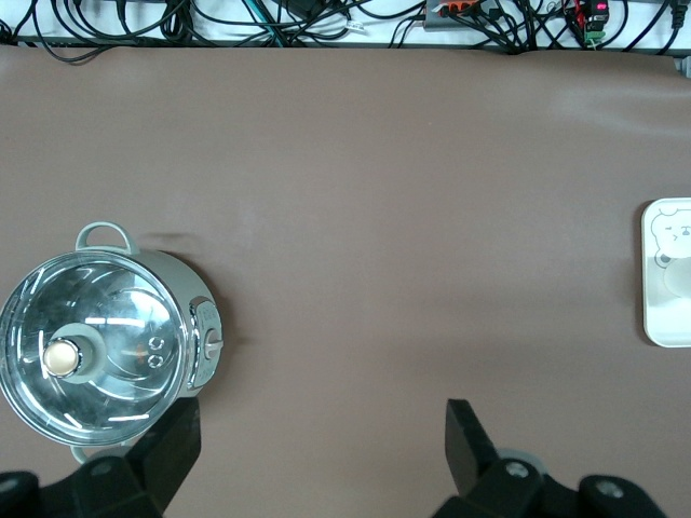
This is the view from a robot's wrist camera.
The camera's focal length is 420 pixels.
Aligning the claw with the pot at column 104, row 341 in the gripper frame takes 11 inches left and 2 inches down.
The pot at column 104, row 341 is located 17 inches from the end effector's fingertips.
